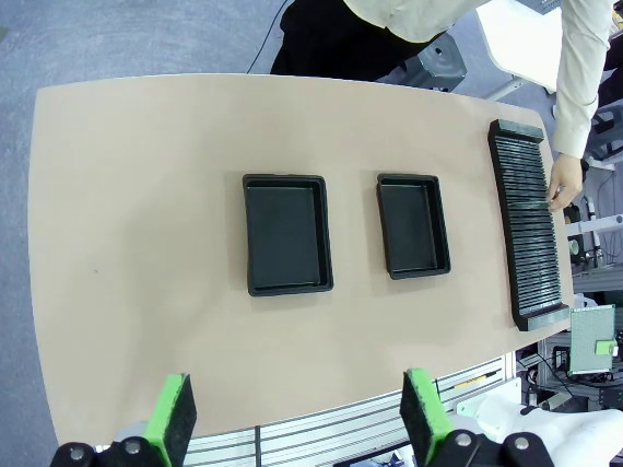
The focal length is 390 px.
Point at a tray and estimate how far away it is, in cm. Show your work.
Pixel: (286, 205)
Endpoints: (285, 175), (290, 294)
Span in pixels = sqrt((290 - 285)^2 + (294 - 175)^2) = 119 px
Actual span: about 19.1 cm
Distance from the camera = focal length * actual span / span in pixels = 390 * 19.1 / 119 = 62.6 cm
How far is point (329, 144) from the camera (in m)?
0.69
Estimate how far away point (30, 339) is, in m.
1.20
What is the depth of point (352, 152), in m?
0.70
